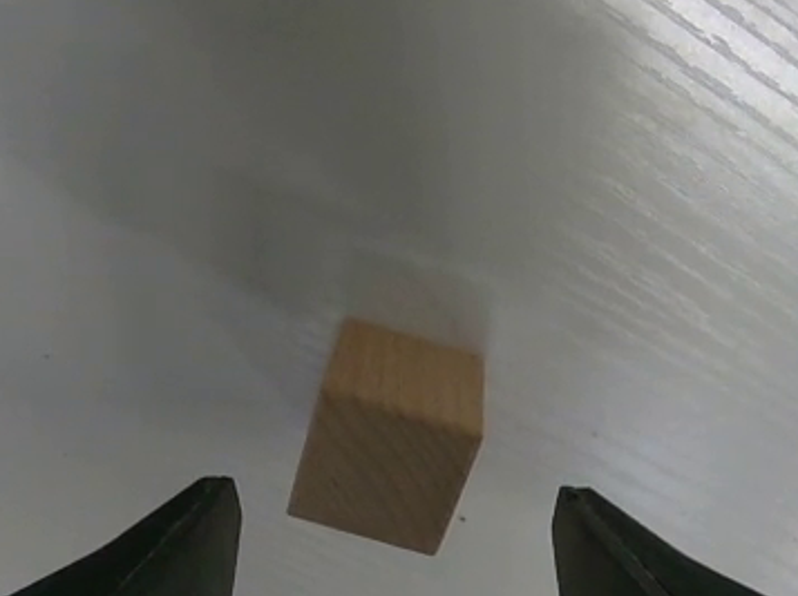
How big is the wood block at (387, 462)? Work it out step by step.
True size ≈ 3.9 cm
Edges: (366, 537), (422, 339)
Size in the image = √((422 − 366)² + (537 − 339)²) = 206 px
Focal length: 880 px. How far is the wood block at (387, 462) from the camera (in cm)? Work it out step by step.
Distance from the camera = focal length × true size ÷ size in the image = 880 × 3.9 ÷ 206 = 16.7 cm
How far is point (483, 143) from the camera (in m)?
0.157
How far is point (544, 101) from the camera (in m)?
0.152
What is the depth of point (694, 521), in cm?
19.2
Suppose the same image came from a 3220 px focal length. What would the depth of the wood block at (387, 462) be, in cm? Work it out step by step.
Distance from the camera = focal length × true size ÷ size in the image = 3220 × 3.9 ÷ 206 = 61.0 cm
